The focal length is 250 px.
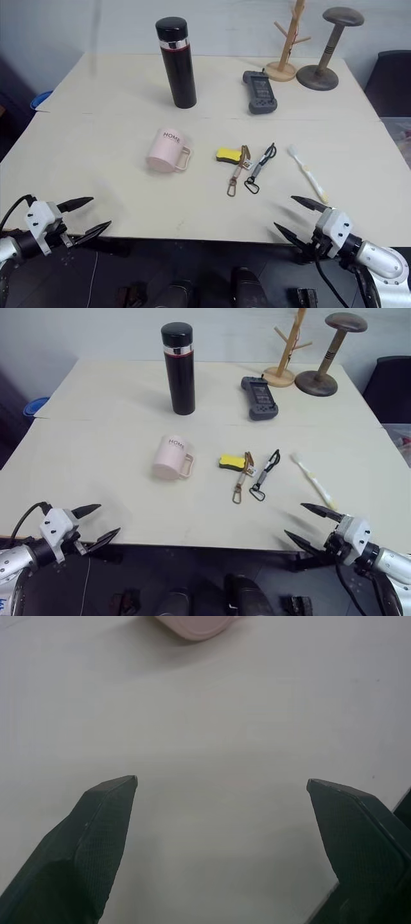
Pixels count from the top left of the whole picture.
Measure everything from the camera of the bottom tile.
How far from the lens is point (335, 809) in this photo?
81 mm

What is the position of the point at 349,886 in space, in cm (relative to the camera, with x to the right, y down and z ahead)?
(4.0, 3.2, 6.9)

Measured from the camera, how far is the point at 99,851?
66 mm

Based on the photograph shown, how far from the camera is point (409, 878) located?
0.05m

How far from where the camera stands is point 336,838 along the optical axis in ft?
0.26

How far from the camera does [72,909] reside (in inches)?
2.32

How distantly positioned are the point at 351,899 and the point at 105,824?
0.230ft

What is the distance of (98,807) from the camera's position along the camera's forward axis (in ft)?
0.22

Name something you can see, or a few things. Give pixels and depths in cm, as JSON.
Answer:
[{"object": "mug", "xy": [193, 625], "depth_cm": 17.8}]

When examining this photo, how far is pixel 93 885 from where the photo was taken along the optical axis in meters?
0.06

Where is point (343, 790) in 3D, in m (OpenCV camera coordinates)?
(0.044, 0.006, 0.079)

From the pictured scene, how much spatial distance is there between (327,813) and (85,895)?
0.08 metres

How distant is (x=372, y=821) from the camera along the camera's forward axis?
2.52 inches
